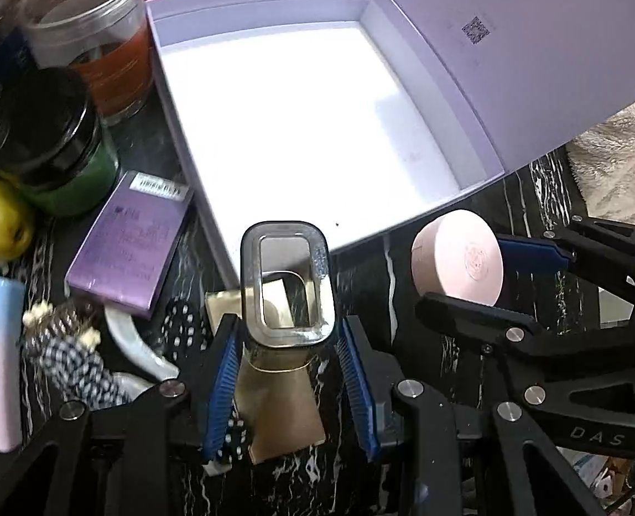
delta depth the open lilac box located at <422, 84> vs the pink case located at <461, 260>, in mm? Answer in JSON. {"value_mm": 134}
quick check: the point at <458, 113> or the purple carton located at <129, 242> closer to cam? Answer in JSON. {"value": "purple carton located at <129, 242>"}
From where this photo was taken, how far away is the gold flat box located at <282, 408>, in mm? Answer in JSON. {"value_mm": 165}
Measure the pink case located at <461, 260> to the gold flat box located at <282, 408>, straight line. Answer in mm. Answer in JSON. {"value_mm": 114}
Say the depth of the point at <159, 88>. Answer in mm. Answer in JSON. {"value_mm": 210}
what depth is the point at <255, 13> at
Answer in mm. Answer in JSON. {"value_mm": 236}
